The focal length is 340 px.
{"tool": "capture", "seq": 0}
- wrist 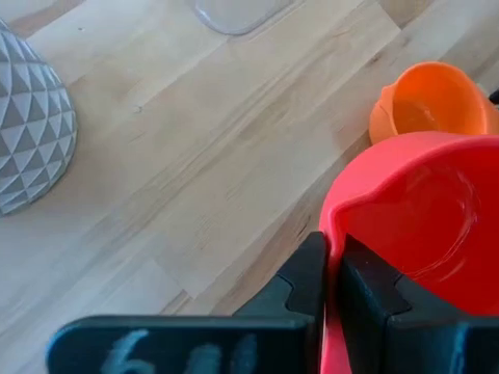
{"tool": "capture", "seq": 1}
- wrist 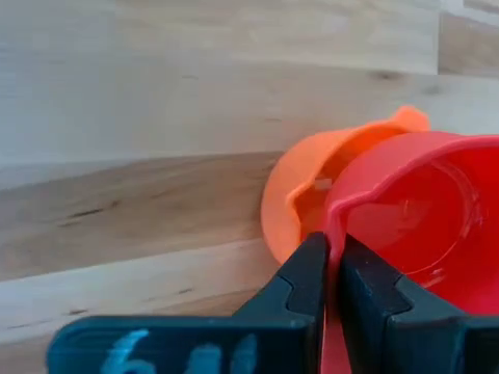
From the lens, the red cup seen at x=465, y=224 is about 14 cm away.
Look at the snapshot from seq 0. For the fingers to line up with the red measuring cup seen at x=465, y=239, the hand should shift 6 cm right.
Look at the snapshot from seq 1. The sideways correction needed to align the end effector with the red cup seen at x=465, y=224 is 6 cm right.
